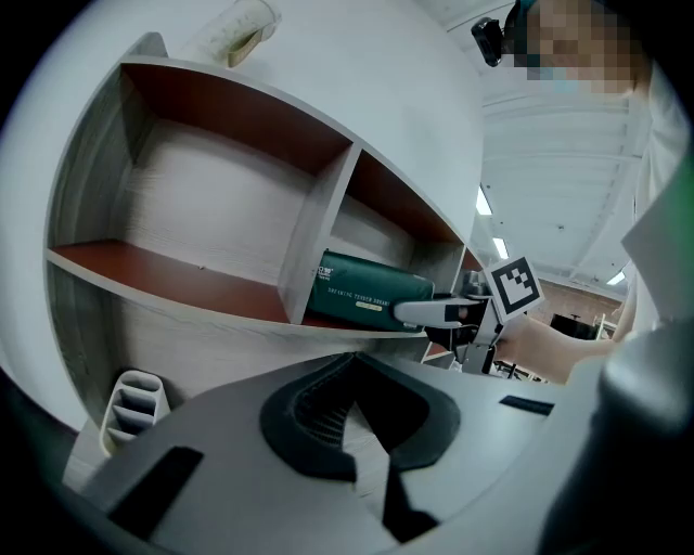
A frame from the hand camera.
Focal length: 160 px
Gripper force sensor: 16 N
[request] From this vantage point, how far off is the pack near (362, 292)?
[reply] Somewhere near 19.1 centimetres.
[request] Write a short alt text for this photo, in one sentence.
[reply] A fisheye view of a gripper holding a dark green pack in a compartment of a wall shelf.
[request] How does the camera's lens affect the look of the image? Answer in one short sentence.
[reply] The wide fisheye lens makes straight edges look curved and leaves the corners dark.
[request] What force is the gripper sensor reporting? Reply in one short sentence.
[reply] The gripper force sensor is reporting 16 N.
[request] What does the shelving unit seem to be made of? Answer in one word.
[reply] Wood
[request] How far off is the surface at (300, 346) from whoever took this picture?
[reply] About 31.6 centimetres.
